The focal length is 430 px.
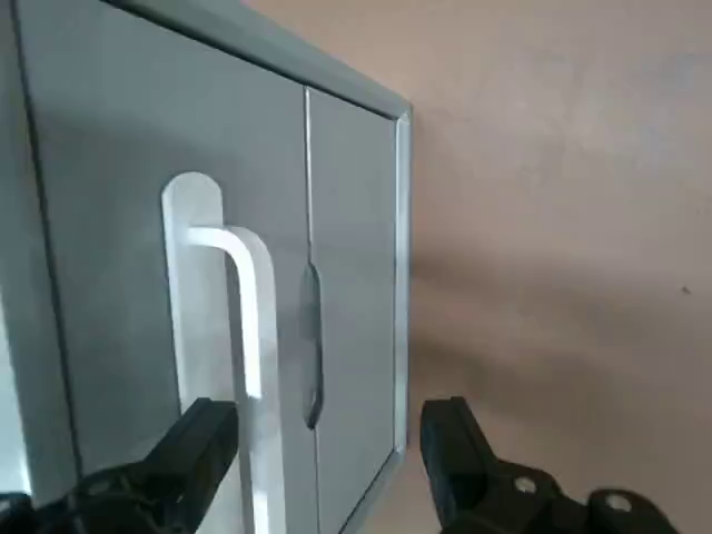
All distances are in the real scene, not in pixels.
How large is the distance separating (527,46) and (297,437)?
1.096 feet

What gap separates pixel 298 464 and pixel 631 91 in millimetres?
347

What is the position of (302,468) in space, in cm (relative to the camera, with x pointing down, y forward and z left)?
(12.2, 26.5, 3.6)

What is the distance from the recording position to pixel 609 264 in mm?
337

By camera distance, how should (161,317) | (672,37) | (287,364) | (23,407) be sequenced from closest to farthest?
1. (23,407)
2. (161,317)
3. (287,364)
4. (672,37)

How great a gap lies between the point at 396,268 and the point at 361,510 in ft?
0.678

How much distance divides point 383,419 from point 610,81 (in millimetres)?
332

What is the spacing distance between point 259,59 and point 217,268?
102 mm

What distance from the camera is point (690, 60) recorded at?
11.67 inches

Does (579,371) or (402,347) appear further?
(402,347)

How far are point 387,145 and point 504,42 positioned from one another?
0.122 m

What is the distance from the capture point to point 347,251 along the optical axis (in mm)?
303

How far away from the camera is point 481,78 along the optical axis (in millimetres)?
353

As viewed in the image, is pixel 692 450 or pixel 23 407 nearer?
pixel 23 407

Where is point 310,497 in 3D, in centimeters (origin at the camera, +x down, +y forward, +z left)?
(14.7, 27.7, 3.1)

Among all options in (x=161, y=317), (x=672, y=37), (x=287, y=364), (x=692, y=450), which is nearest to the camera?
(x=161, y=317)

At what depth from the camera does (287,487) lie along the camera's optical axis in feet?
0.829

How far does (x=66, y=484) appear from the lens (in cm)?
12.5

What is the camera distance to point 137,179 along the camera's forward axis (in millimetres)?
146

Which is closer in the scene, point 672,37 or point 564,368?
point 672,37

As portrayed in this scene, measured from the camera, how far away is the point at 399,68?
0.378 meters

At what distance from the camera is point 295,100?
0.760 feet

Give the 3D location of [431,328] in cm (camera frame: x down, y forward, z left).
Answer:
(5.4, 40.7, -6.8)
